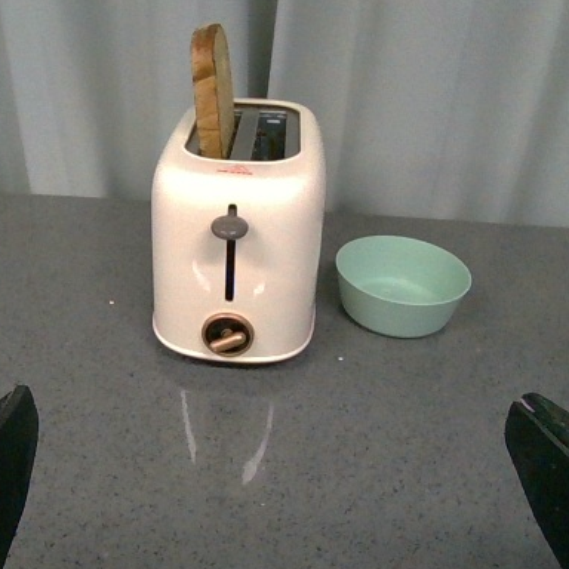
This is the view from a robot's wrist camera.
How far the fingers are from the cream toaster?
The fingertips are 11.5 in from the cream toaster.

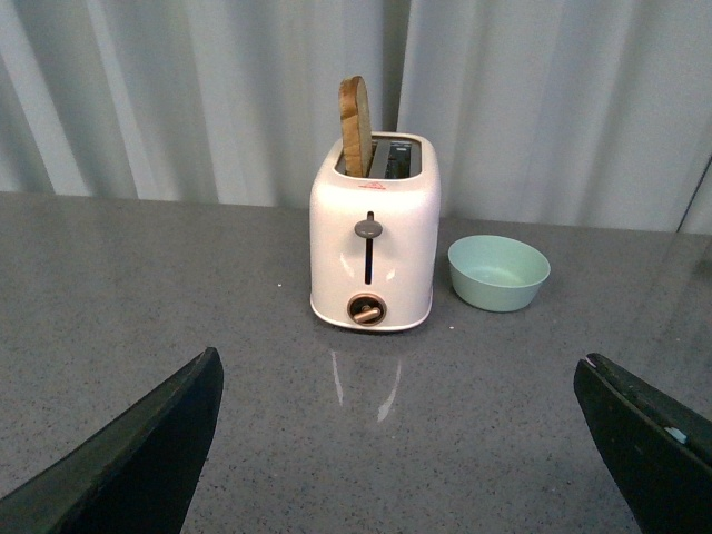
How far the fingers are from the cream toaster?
The fingertips are 11.4 in from the cream toaster.

